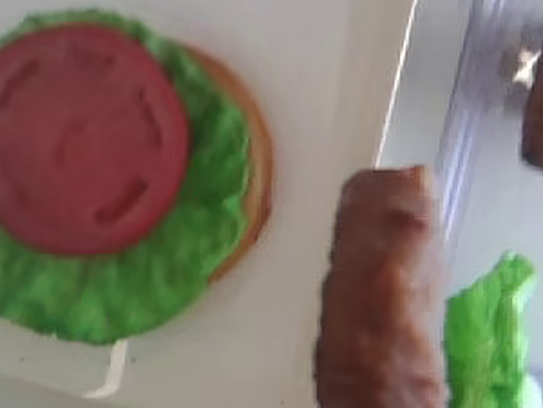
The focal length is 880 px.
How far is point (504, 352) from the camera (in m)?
0.266
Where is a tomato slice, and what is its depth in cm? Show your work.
Location: (78, 124)
Edges: (78, 24), (78, 254)
Size in pixels = 254 - 24 = 230 px
True size ~ 8.0 cm
Distance from the camera = focal length * true size / size in pixels = 880 * 8.0 / 230 = 30.6 cm
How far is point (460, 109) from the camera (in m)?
0.330
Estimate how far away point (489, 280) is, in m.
0.304
